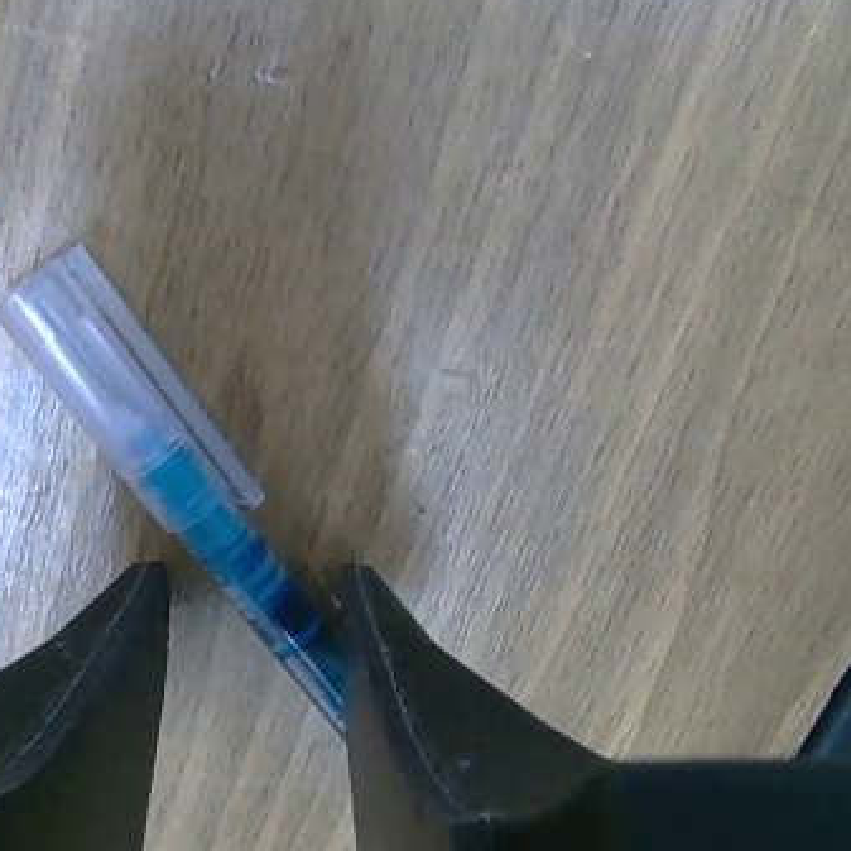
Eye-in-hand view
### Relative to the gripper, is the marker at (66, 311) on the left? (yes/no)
Yes

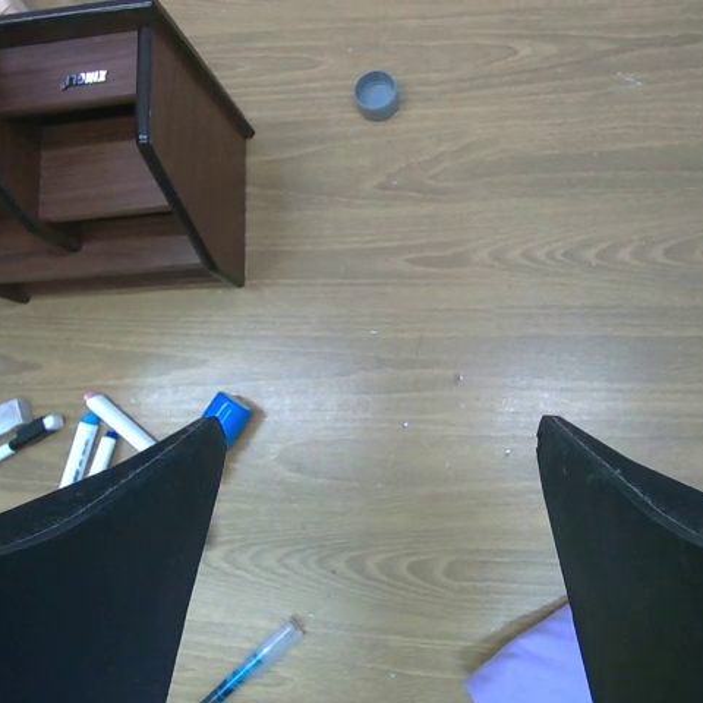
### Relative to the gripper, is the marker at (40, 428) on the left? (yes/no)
Yes

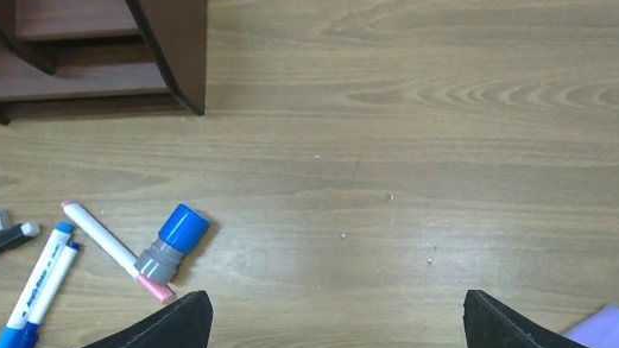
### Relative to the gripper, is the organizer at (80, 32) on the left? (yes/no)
Yes

